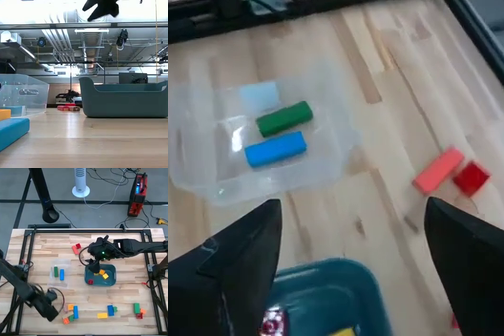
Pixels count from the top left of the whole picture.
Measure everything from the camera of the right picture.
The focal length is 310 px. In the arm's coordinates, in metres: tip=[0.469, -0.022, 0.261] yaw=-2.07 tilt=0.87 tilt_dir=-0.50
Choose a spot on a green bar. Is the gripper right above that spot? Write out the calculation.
Green bar: at (285, 117)
Where the gripper would land: (338, 296)
Gap right in the picture ≈ -0.070 m
Gap up in the picture ≈ 0.217 m
Picture right, in the arm's axes = (cos(yaw), sin(yaw)) = (cos(-2.07), sin(-2.07)) = (-0.479, -0.878)
Picture up, in the arm's axes = (-sin(yaw), cos(yaw)) = (0.878, -0.479)
Move = gap right × picture right + gap up × picture up = -0.070 × (-0.479, -0.878) + 0.217 × (0.878, -0.479) = (0.224, -0.042) m
New position = tip + move = (0.469, -0.022) + (0.224, -0.042) = (0.693, -0.064) m
Length of the move = √(0.224² + (-0.042)²) = 0.228 m
Lined up (within 0.02 m)? 0.228 ≥ 0.02, so no
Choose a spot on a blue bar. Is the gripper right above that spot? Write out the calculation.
Blue bar: at (275, 148)
Where the gripper would land: (338, 296)
Gap right in the picture ≈ -0.079 m
Gap up in the picture ≈ 0.171 m
Picture right, in the arm's axes = (cos(yaw), sin(yaw)) = (cos(-2.07), sin(-2.07)) = (-0.479, -0.878)
Picture up, in the arm's axes = (-sin(yaw), cos(yaw)) = (0.878, -0.479)
Move = gap right × picture right + gap up × picture up = -0.079 × (-0.479, -0.878) + 0.171 × (0.878, -0.479) = (0.188, -0.013) m
New position = tip + move = (0.469, -0.022) + (0.188, -0.013) = (0.657, -0.035) m
Length of the move = √(0.188² + (-0.013)²) = 0.188 m
Lined up (within 0.02 m)? 0.188 ≥ 0.02, so no
